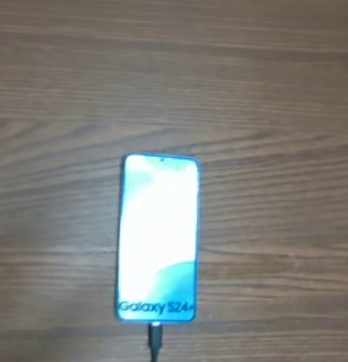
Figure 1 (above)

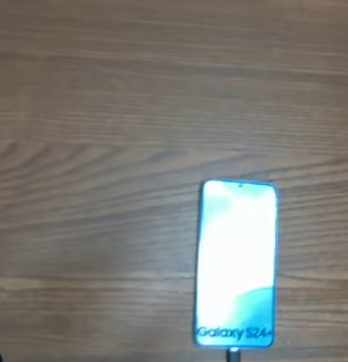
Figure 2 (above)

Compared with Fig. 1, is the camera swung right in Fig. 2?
no
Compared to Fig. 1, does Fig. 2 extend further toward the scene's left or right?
left
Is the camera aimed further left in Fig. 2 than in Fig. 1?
yes
